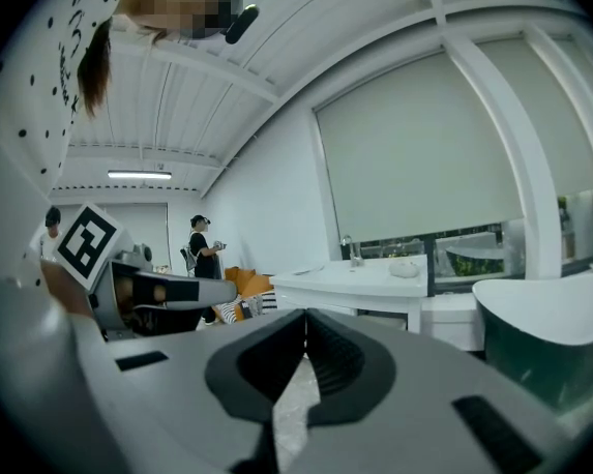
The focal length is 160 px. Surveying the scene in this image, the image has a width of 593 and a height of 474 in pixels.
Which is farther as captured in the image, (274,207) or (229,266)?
(229,266)

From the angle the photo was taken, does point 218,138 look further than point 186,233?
No

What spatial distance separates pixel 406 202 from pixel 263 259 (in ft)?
5.831

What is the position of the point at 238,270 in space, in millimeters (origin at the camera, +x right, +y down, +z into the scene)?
(-880, 513, 2305)

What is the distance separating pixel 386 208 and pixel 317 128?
1.152 metres

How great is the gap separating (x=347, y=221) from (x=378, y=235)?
0.314 meters

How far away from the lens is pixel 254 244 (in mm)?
2251

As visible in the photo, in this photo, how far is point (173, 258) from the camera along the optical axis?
3.364 meters

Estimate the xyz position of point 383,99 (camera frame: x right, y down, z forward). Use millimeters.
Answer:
(761, -1226, 983)

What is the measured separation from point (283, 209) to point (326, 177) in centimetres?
59.8

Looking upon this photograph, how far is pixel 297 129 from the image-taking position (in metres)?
1.504

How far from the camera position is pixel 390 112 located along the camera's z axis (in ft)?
3.179

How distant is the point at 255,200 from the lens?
7.076 feet

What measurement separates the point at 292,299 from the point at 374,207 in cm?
97.5

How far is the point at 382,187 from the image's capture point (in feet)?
3.728

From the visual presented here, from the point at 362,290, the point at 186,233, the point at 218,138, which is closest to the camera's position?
the point at 362,290

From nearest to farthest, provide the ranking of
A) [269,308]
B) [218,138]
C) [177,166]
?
[269,308] < [218,138] < [177,166]

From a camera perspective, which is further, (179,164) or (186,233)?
(186,233)

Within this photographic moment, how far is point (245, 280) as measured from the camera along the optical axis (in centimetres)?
206.8

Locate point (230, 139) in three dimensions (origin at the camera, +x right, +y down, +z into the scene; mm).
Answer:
(-1124, -1601, 2235)

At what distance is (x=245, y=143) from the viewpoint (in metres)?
2.307

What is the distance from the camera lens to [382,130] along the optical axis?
1.053 metres

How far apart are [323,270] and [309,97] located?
181.3 cm
